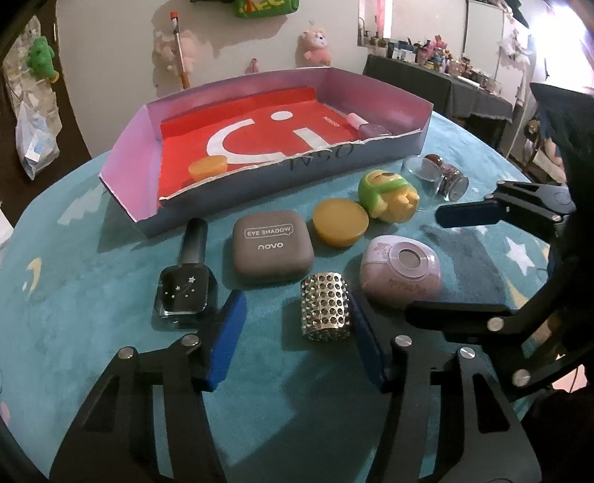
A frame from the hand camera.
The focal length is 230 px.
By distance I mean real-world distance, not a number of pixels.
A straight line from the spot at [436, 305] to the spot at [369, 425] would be 6.8 centimetres long.
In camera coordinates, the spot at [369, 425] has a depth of 8.0 centimetres.
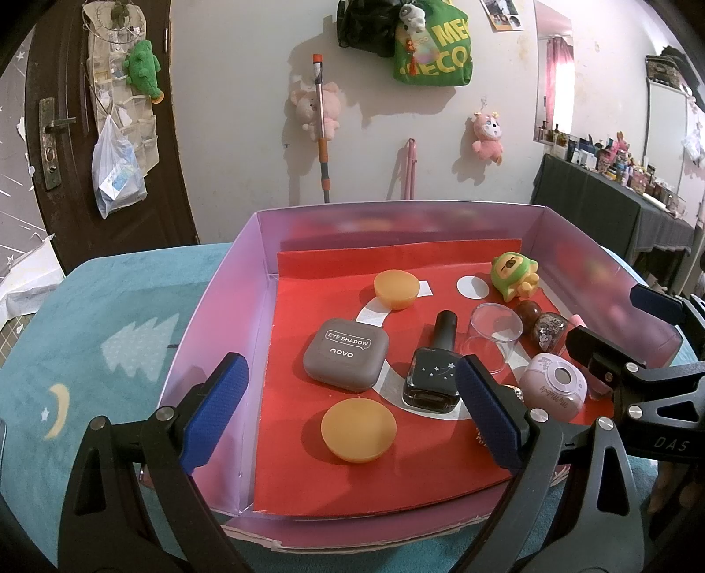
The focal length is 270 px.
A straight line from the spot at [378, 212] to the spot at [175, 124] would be 123.8 centimetres long.
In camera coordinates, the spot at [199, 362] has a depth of 11.1 centimetres.
